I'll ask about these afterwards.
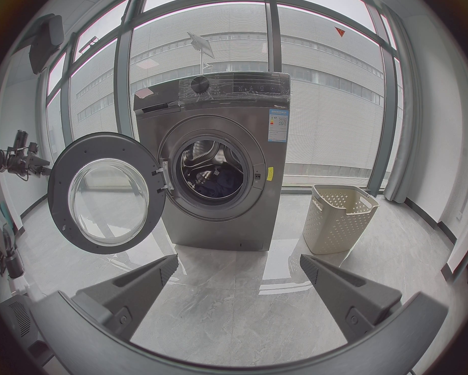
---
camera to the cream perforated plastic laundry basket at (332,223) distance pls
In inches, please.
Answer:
~21 inches
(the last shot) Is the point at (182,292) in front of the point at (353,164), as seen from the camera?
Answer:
Yes
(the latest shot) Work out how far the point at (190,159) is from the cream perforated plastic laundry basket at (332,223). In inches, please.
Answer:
~28 inches
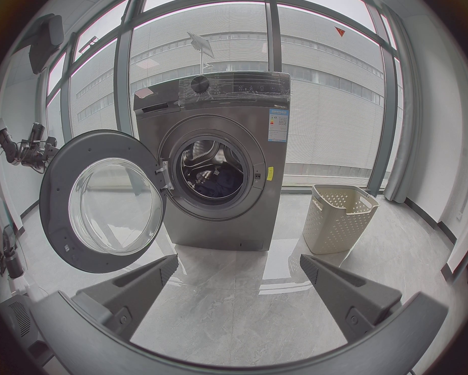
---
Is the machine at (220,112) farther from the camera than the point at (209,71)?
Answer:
No
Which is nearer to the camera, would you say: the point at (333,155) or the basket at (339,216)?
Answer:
The basket at (339,216)
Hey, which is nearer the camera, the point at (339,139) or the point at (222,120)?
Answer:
The point at (222,120)
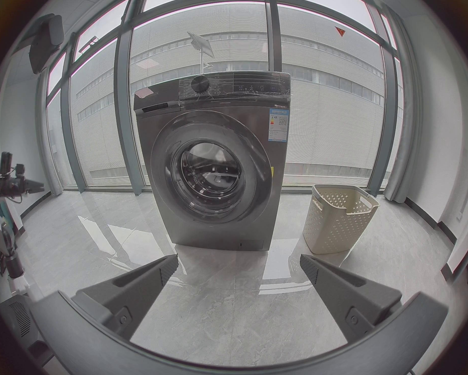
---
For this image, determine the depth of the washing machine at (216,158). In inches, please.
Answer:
~20 inches
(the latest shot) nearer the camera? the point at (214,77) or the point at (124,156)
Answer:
The point at (214,77)
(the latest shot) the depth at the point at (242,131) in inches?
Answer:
~17 inches
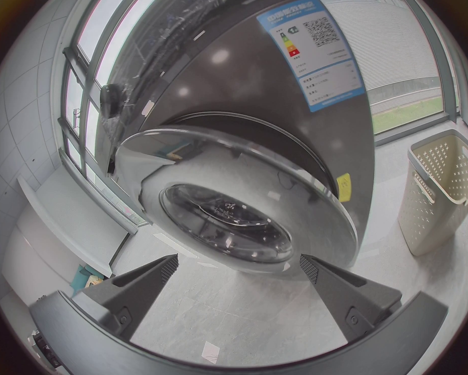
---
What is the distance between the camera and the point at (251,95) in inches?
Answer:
~5 inches
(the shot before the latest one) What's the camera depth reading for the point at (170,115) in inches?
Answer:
~16 inches
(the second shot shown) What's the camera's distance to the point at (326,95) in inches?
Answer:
~36 inches
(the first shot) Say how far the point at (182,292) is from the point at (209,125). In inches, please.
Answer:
~29 inches
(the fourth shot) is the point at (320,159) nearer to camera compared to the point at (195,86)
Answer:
No
